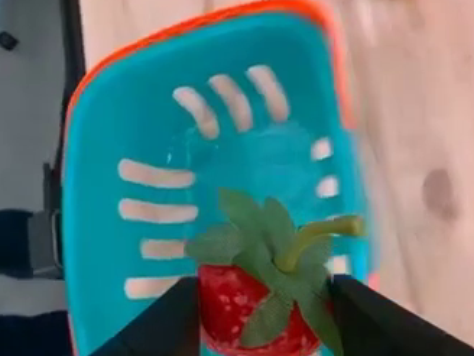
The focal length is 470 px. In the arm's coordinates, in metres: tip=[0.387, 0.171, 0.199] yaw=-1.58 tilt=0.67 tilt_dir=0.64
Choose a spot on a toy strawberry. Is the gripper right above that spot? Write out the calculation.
Toy strawberry: at (257, 301)
Going straight down, the gripper lands at: (272, 296)
Error right in the picture: about 0.001 m
Error up in the picture: about -0.001 m
Picture right, in the arm's axes = (cos(yaw), sin(yaw)) = (cos(-1.58), sin(-1.58)) = (-0.009, -1.000)
Picture up, in the arm's axes = (-sin(yaw), cos(yaw)) = (1.000, -0.009)
Move = error right * picture right + error up * picture up = 0.001 * (-0.009, -1.000) + (-0.001) * (1.000, -0.009) = (-0.001, -0.001) m
Goal = tip + move = (0.387, 0.171) + (-0.001, -0.001) = (0.386, 0.170) m
Length of the move = sqrt((-0.001)^2 + (-0.001)^2) = 0.001 m
Lined up (within 0.02 m)? 0.001 < 0.02, so yes
